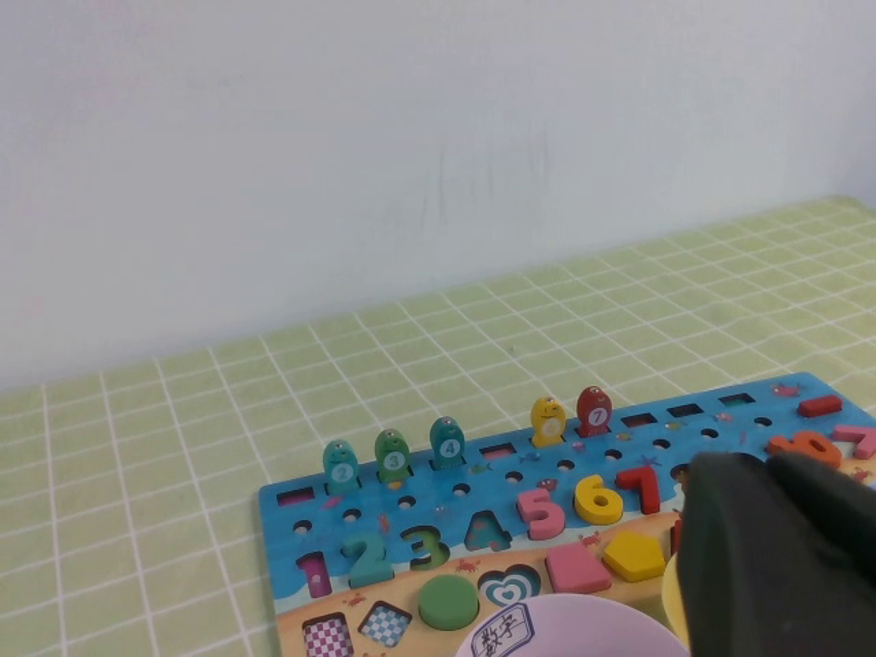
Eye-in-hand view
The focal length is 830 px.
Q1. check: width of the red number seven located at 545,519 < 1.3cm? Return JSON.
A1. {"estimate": false}

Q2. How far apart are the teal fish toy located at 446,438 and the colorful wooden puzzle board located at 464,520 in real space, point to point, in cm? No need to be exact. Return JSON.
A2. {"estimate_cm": 6}

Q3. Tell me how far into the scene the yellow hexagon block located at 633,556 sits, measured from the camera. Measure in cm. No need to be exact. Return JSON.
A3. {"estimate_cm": 50}

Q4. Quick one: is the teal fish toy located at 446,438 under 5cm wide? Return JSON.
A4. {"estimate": true}

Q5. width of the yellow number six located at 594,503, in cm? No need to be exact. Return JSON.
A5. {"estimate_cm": 3}

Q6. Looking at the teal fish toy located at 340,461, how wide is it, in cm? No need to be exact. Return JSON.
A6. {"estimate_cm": 2}

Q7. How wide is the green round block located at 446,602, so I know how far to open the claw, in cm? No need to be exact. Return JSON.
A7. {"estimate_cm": 3}

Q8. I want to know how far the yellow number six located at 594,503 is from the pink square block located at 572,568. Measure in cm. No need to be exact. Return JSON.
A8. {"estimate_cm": 6}

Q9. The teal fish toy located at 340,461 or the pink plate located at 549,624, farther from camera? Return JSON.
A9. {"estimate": "teal fish toy"}

